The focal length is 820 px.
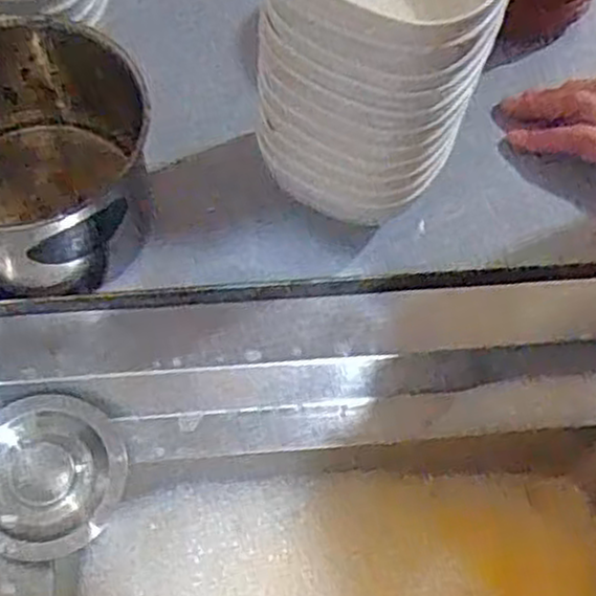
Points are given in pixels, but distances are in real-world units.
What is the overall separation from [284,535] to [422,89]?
28.6 cm

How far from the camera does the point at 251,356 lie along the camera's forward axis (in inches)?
17.57

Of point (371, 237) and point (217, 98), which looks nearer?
point (371, 237)

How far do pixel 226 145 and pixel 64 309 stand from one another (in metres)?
0.154

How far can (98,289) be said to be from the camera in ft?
1.528

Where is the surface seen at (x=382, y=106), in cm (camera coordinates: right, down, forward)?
(3.9, -8.8, 38.0)

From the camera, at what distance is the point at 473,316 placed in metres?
0.466

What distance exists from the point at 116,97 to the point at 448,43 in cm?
23.5

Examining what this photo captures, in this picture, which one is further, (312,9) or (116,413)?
(116,413)

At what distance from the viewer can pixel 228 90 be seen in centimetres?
56.0

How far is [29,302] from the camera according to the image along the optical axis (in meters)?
0.450

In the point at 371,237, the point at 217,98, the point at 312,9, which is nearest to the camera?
the point at 312,9

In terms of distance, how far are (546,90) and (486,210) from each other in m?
0.103

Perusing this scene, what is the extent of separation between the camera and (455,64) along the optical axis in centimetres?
36.7

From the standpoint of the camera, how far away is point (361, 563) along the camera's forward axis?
1.706 feet

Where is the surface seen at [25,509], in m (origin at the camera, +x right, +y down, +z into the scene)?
(-0.138, 0.107, 0.405)

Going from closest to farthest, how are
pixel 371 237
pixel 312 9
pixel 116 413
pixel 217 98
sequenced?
pixel 312 9 < pixel 116 413 < pixel 371 237 < pixel 217 98

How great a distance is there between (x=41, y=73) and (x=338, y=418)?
26.6 centimetres

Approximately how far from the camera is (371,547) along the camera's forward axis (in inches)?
20.52

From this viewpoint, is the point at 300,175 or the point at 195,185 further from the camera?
the point at 195,185

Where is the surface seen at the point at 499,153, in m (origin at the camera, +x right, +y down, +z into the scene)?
(0.129, -0.093, 0.533)

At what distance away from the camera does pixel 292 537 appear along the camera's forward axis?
0.509 meters

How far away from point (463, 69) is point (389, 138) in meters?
0.046
